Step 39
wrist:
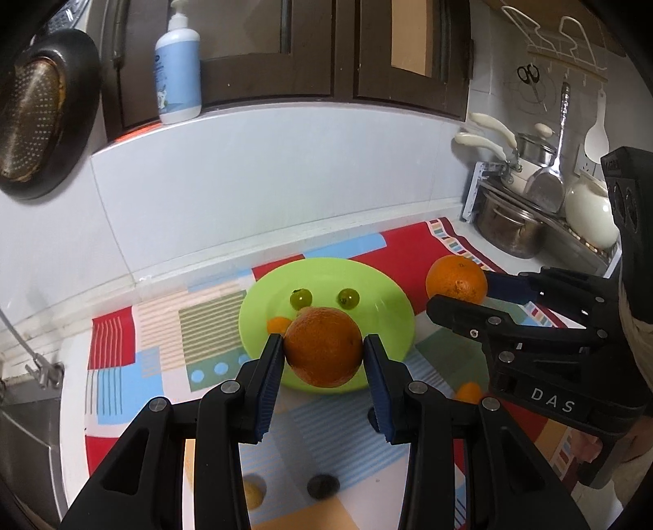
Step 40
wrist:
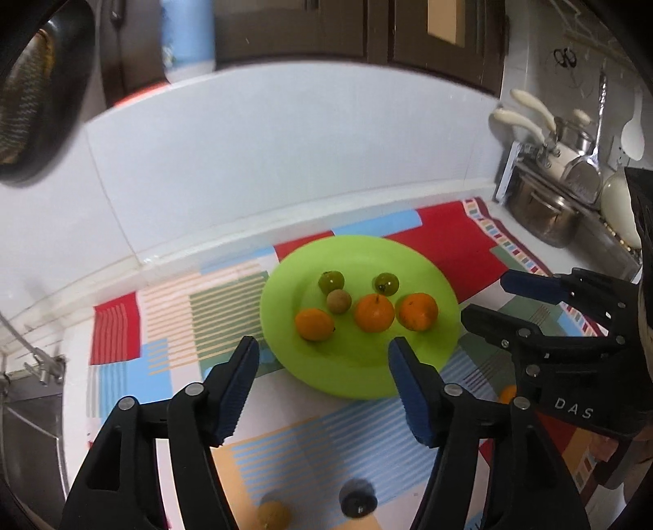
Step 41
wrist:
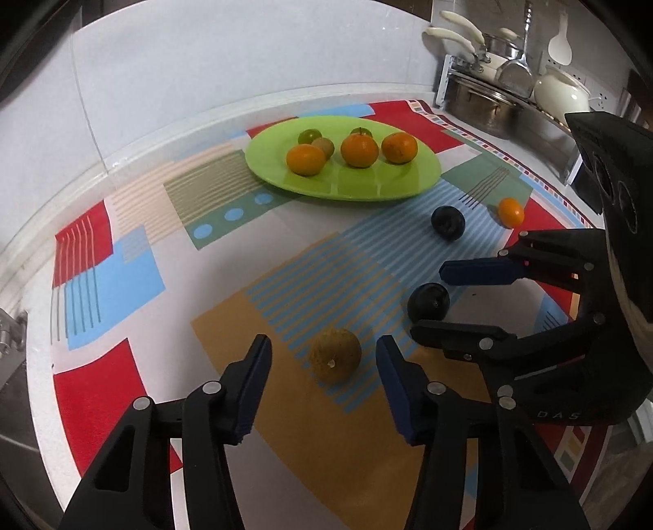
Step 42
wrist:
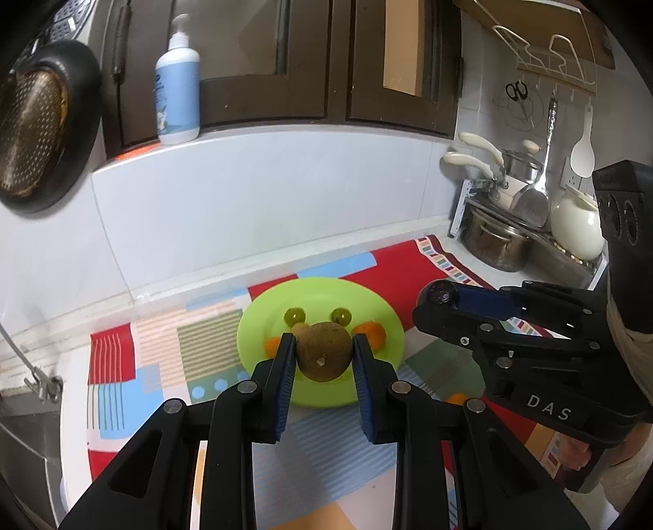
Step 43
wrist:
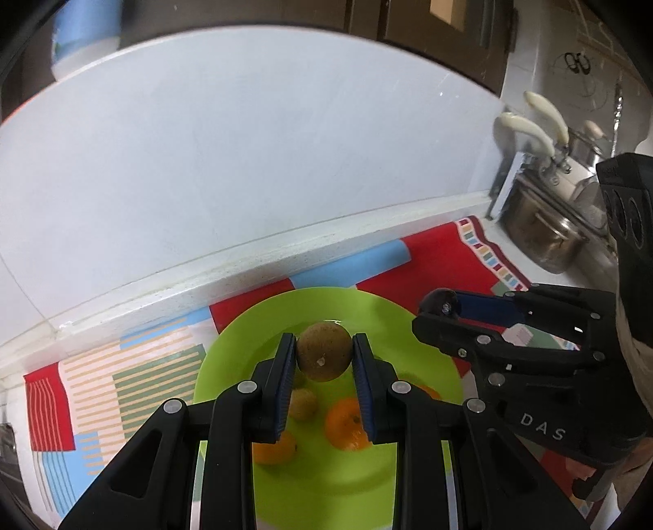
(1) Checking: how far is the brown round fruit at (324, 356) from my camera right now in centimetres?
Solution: ~10.2 cm
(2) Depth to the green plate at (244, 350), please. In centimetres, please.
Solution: ~19.4 cm
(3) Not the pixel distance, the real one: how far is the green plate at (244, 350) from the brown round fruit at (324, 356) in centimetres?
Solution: ~11.6 cm
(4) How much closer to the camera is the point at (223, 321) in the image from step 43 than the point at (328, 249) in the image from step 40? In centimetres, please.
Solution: 10.7 cm
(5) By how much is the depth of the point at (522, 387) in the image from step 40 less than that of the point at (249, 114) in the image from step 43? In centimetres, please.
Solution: 6.7 cm
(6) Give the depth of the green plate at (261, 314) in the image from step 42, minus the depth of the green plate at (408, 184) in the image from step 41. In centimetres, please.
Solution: 12.2 cm
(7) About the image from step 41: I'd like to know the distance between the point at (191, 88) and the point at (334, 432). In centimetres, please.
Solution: ~35.9 cm
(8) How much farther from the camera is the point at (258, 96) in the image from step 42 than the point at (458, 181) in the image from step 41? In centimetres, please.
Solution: 4.0 cm
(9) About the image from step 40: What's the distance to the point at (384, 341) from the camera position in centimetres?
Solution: ~24.1 cm
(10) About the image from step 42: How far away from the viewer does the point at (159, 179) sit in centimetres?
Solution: ~24.4 cm
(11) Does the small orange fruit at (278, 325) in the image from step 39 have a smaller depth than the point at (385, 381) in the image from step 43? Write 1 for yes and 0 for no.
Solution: 0
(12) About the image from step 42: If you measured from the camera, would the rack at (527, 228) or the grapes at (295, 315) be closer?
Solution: The grapes
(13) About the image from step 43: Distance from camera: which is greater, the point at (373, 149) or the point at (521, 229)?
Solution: The point at (521, 229)
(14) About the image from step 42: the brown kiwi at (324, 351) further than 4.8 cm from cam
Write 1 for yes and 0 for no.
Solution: 1
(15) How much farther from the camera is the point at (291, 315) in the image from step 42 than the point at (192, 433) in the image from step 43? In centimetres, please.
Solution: 26.4 cm
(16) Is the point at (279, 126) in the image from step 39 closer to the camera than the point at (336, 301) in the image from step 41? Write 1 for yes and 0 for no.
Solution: 0
